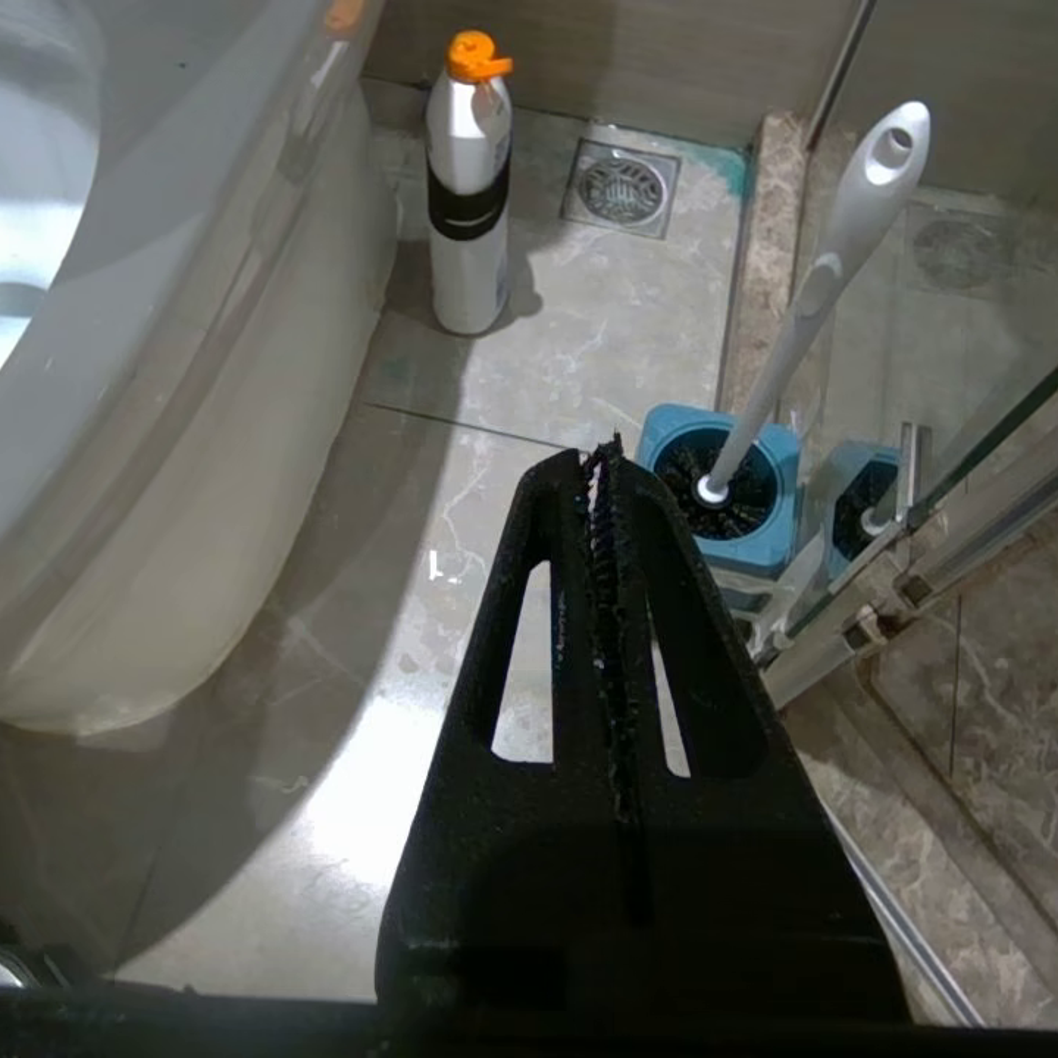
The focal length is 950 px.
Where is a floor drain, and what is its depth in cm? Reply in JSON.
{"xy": [622, 187], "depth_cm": 88.9}
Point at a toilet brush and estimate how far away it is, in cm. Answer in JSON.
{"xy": [822, 287], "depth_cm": 41.1}
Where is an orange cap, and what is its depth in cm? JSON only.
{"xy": [473, 59], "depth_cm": 59.1}
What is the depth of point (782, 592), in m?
0.573
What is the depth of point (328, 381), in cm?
73.1
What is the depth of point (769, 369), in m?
0.476
